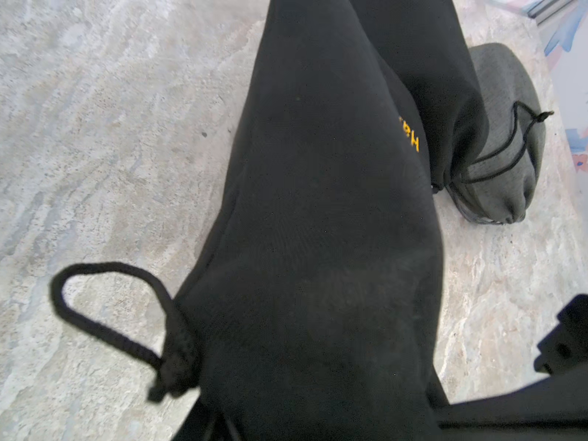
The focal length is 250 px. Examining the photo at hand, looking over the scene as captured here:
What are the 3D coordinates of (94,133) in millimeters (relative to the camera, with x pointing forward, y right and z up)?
(189, -155, 63)

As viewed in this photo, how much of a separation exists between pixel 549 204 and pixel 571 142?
0.225m

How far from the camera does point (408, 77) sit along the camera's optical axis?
0.215 metres

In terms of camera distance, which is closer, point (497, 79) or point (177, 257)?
point (177, 257)

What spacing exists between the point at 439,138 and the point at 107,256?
0.279 meters

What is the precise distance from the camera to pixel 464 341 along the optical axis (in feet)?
1.022

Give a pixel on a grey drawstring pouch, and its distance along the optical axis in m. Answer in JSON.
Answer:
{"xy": [504, 126], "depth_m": 0.301}

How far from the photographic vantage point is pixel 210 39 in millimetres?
238

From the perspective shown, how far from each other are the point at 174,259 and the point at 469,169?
0.348 metres

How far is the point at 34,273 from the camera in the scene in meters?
0.163

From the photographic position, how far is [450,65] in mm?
219

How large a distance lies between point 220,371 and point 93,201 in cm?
17.9

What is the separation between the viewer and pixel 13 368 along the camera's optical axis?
0.500 ft

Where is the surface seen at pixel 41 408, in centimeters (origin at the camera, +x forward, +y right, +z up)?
(15.5, -16.4, -11.5)

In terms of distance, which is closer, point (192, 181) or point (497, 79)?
point (192, 181)

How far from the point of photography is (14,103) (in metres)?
0.173

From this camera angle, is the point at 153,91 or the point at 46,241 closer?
the point at 46,241

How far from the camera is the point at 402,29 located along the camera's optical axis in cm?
22.7
